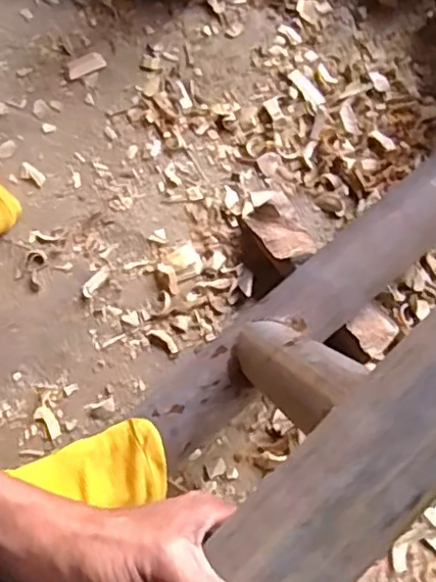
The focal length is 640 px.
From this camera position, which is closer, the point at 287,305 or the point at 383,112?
the point at 287,305

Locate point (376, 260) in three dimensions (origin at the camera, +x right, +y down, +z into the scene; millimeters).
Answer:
(126, -26, 520)

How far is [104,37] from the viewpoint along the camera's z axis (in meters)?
0.60

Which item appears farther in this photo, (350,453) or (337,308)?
(337,308)

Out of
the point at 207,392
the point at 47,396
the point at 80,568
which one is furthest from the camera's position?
the point at 47,396

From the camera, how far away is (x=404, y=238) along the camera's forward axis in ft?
1.70

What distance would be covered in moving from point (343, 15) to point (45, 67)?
30.2 centimetres

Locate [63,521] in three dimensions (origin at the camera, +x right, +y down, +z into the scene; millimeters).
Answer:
(-72, 106, 306)

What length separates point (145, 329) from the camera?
0.58 meters

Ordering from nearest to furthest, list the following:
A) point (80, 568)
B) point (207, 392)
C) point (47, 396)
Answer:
point (80, 568)
point (207, 392)
point (47, 396)

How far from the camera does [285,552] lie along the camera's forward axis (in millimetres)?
296

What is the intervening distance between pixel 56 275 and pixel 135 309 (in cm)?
8.0

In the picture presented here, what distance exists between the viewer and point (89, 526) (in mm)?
307

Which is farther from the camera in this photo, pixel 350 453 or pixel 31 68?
pixel 31 68

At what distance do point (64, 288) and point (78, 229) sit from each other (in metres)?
0.06

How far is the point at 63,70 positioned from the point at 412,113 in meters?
0.34

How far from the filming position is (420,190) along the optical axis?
20.66 inches

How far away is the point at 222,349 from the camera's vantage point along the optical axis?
0.52 meters

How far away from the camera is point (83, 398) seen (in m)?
0.57

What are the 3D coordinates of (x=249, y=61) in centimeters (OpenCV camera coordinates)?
(3.1, -22.7, 61.2)

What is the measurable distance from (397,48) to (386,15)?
1.46 inches

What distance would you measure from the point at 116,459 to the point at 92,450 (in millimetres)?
20

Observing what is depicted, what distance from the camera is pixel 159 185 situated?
23.48 inches
